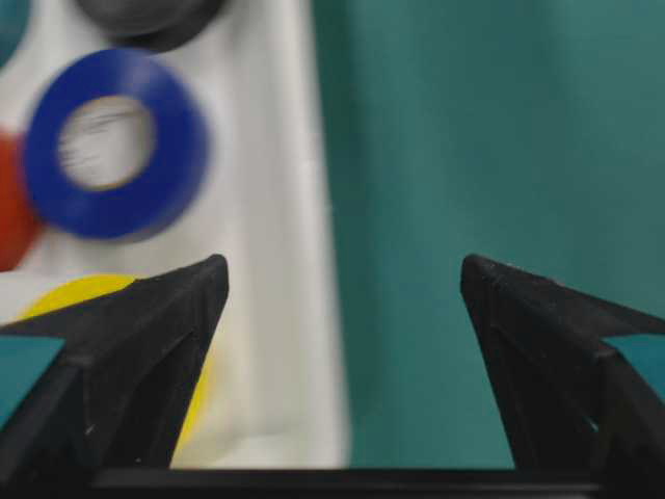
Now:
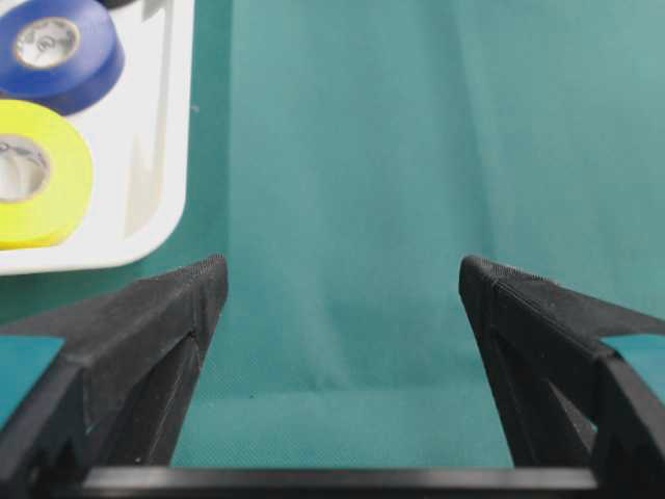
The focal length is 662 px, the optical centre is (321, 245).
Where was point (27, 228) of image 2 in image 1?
hidden
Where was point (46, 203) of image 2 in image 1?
hidden
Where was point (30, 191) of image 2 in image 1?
hidden
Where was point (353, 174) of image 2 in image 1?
hidden
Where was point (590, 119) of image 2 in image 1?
out of view
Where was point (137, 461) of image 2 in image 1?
on the gripper
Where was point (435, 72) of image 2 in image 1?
out of view
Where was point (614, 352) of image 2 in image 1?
on the gripper
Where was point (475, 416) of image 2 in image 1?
out of view
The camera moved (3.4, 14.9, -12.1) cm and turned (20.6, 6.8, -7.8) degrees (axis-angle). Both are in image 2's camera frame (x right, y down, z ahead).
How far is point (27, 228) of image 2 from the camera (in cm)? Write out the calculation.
Match in image 1: hidden, so can't triangulate
Estimated depth ≈ 30.5 cm
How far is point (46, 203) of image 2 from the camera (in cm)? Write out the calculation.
Match in image 1: hidden, so can't triangulate
Estimated depth ≈ 31.2 cm
